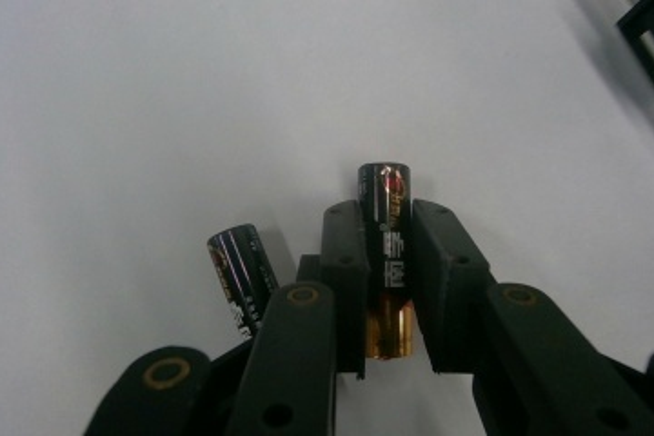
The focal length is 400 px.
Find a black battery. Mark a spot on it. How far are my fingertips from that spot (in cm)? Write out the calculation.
Where the fingertips would meet: pixel (379, 240), depth ≈ 11.2 cm
Black battery: pixel (235, 246), depth ≈ 10.3 cm
Ahead = object depth - fingertip depth = 10.3 - 11.2 = -0.9 cm
Right of the fingertips ≈ -3.8 cm
Down from the fingertips ≈ 0.1 cm
Total distance = sqrt(ahead^2 + right^2 + down^2) = sqrt((-0.9)^2 + (-3.8)^2 + 0.1^2) = 3.9 cm
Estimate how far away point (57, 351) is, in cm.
11.5
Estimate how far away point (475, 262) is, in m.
0.07
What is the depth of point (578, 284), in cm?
11.0
